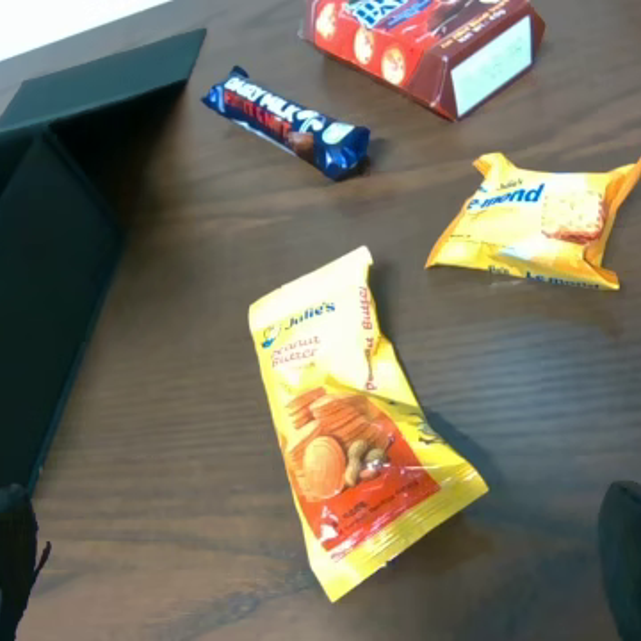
| the small blue packet @ column 316, row 136 forward separation from fingertips along the gripper's axis | 25.4cm. |
| offset from gripper axis to the small blue packet @ column 316, row 136 | 0.3cm to the right, then 3.1cm up. |
| gripper tip distance to the yellow packet @ column 381, row 481 | 10.3cm. |
